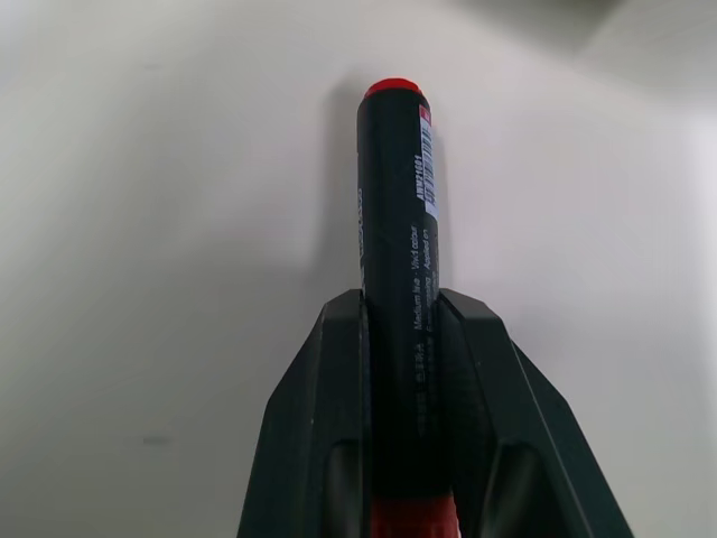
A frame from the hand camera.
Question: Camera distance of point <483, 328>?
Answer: roughly 2.8 inches

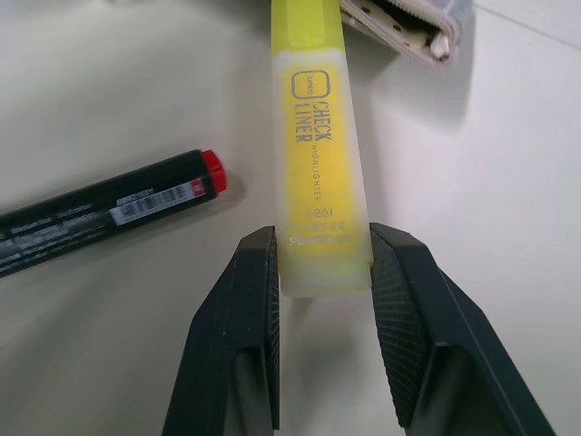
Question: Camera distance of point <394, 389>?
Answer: roughly 2.9 inches

